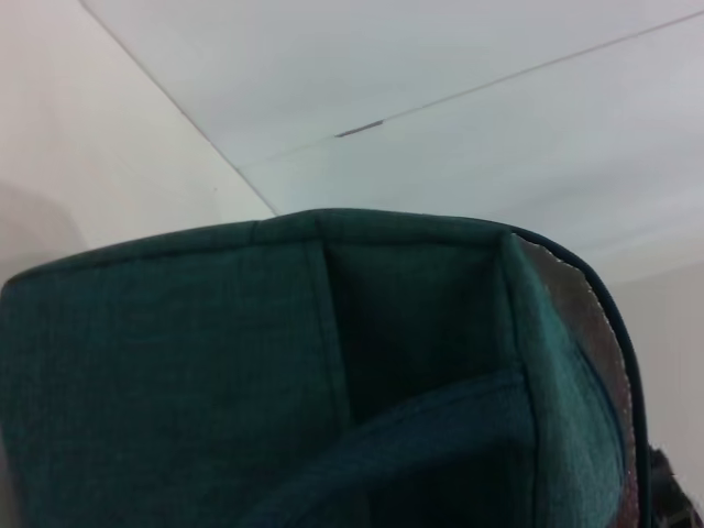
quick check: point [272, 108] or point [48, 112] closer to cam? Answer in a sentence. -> Point [48, 112] is closest.
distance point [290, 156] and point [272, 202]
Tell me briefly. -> Best guess: 0.096 m.
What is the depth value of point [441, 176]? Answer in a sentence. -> It's about 0.742 m away.
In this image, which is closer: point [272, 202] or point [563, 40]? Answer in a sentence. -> That would be point [563, 40].
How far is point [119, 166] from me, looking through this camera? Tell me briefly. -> Close to 0.395 m.
